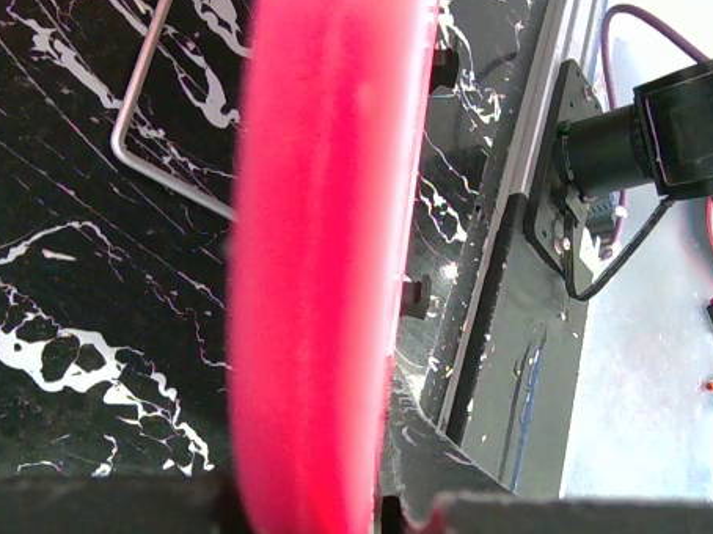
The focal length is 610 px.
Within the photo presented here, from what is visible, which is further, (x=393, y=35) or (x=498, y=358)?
(x=498, y=358)

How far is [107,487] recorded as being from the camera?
35 millimetres

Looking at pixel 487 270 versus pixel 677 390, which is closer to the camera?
pixel 487 270

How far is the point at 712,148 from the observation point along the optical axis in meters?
0.405

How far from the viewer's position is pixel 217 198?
0.266 m

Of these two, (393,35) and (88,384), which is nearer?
(393,35)

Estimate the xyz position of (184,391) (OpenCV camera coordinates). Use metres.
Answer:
(-0.068, 0.049, 0.240)

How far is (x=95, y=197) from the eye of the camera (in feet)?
0.746

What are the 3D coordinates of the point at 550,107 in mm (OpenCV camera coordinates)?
(159, -130, 506)

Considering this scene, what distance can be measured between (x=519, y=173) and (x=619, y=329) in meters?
0.189

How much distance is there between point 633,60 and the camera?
27.08 inches

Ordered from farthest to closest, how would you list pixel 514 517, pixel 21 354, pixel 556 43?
1. pixel 556 43
2. pixel 21 354
3. pixel 514 517

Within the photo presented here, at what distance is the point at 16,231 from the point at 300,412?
192 millimetres

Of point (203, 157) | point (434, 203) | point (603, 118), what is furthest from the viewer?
point (603, 118)

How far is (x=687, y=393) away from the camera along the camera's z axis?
651 millimetres

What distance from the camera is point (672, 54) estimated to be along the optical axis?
31.50 inches

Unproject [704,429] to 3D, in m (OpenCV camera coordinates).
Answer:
(0.395, 0.184, 0.677)

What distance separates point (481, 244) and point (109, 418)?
0.896ft

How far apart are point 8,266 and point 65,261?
0.018 metres

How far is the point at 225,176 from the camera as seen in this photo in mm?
271

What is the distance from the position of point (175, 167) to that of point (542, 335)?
11.67 inches

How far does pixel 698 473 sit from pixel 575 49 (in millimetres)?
461

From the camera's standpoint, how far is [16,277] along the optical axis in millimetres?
203
